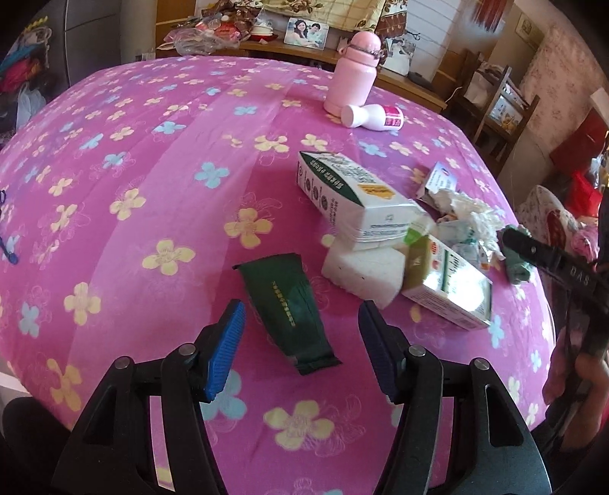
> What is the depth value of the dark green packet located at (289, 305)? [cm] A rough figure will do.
~14 cm
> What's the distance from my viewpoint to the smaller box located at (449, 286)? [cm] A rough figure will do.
~16 cm
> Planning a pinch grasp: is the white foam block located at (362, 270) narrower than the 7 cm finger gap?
Yes
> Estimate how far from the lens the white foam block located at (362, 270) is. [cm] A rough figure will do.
~15 cm
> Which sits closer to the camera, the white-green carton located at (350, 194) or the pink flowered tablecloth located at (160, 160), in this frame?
The white-green carton
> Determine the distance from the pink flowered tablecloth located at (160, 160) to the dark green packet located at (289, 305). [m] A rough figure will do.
~0.22 m
